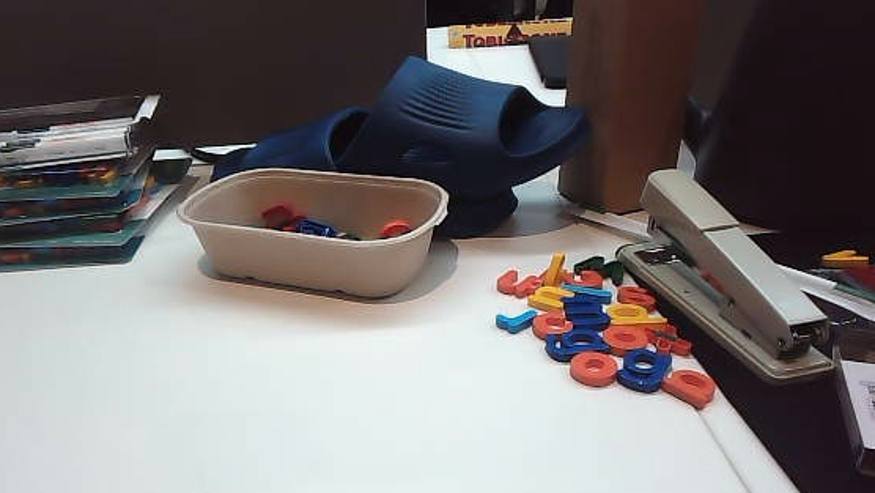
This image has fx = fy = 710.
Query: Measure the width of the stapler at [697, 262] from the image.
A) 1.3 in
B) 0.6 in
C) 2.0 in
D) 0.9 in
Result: C)
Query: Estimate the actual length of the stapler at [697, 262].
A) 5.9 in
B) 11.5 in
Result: A)
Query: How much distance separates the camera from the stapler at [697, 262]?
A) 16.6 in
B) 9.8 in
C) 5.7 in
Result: A)
